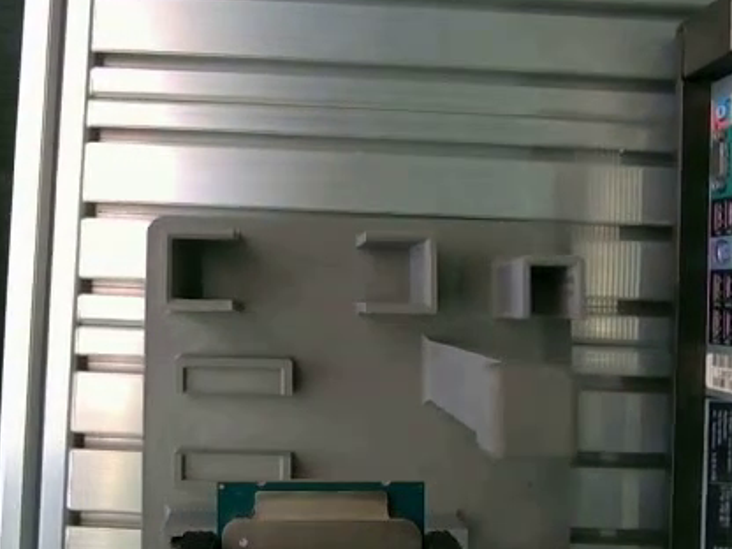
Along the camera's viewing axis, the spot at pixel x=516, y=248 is 36.8 centimeters out.
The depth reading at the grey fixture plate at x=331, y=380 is 35.4 centimeters.
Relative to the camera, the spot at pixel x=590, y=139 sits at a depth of 37.8 centimeters.
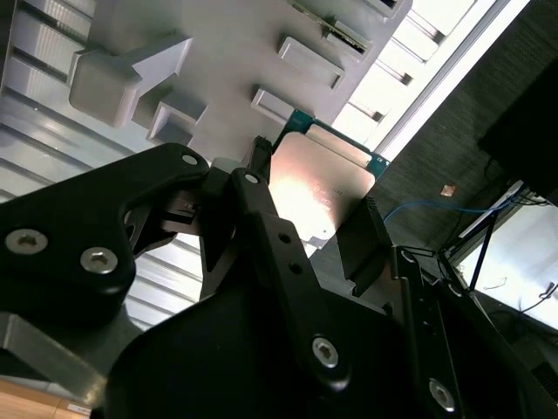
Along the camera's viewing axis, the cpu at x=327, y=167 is 14.4 centimeters out.
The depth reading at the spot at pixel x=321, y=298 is 7.5 centimeters.
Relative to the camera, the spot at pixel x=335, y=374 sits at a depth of 6.0 centimeters.
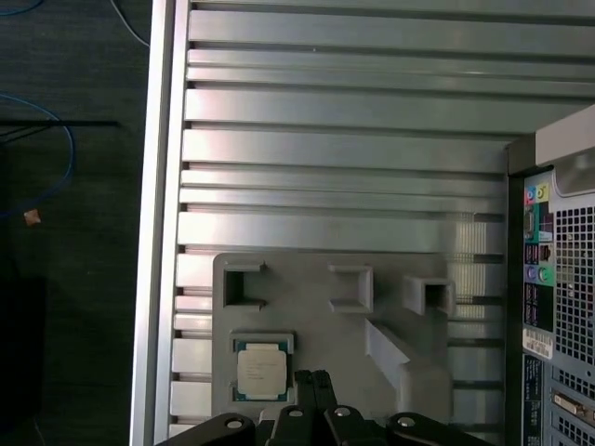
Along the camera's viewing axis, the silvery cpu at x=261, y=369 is 32.0 centimeters out.
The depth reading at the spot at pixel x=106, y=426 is 117.1 centimeters.
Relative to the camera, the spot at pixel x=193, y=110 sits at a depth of 35.2 centimeters.
